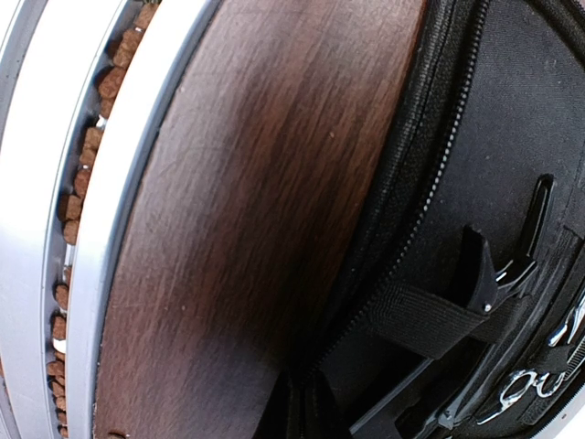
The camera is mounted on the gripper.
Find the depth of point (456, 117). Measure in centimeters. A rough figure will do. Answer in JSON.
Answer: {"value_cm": 7}
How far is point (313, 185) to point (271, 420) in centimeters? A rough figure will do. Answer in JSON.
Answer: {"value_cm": 6}
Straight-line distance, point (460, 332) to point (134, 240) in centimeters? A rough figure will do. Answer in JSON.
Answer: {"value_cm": 10}
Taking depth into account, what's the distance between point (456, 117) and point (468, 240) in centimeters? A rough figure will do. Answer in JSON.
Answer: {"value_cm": 4}
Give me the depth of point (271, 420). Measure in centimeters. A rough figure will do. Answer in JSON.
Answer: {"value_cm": 6}
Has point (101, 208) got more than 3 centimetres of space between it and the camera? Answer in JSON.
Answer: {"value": true}
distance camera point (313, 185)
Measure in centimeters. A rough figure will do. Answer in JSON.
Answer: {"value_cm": 8}
